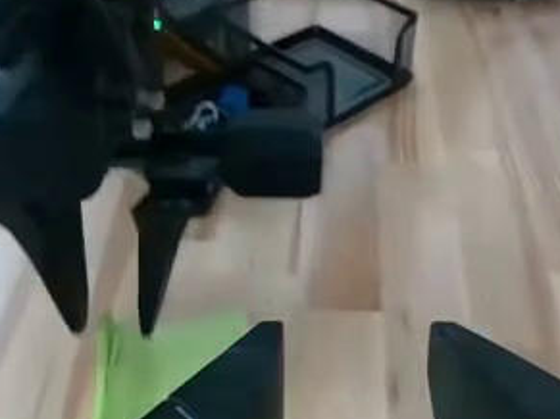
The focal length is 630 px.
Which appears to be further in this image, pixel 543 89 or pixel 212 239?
pixel 543 89

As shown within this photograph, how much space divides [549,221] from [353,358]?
15.1cm

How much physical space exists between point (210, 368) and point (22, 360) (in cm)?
24.6

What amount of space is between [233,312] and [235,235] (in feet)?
0.180

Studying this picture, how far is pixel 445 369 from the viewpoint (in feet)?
0.308

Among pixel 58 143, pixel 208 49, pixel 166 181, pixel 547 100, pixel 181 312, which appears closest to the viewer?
pixel 58 143

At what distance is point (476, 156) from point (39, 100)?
28.1 centimetres

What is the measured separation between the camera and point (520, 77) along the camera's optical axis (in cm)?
46.9

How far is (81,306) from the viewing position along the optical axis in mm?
276

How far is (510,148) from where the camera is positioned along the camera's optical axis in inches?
15.96

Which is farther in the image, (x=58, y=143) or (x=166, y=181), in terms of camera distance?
(x=166, y=181)

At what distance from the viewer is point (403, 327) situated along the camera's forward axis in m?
0.304

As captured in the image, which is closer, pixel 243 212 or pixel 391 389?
pixel 391 389

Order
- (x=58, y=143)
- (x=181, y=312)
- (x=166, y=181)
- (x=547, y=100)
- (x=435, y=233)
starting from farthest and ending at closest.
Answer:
(x=547, y=100) > (x=435, y=233) > (x=181, y=312) > (x=166, y=181) > (x=58, y=143)

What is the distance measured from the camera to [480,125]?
0.425 meters

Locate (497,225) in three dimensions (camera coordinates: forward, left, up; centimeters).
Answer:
(35.3, -12.5, -1.0)

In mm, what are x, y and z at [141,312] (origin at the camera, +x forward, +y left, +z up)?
(292, 64, -48)

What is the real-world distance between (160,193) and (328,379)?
0.113 metres

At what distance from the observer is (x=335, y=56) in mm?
492

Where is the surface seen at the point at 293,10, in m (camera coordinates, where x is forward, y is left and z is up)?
(0.553, -0.013, 0.173)

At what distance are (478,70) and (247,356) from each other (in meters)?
0.439

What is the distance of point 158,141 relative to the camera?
273 millimetres

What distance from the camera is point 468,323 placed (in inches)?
11.93
